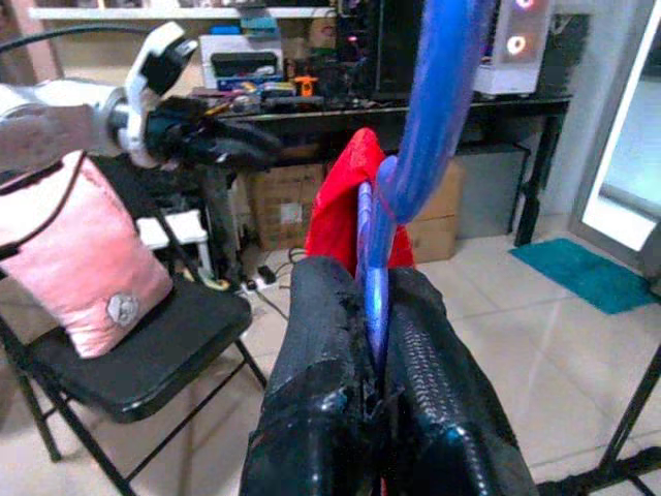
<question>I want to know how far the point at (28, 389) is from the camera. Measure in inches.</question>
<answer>36.6</answer>
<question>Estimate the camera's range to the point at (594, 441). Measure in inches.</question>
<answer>40.0</answer>
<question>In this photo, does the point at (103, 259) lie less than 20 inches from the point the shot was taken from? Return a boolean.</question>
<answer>False</answer>
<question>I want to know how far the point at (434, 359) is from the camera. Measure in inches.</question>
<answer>2.5</answer>
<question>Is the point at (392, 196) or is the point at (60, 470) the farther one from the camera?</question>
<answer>point at (60, 470)</answer>
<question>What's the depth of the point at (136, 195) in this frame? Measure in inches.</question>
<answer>38.9</answer>
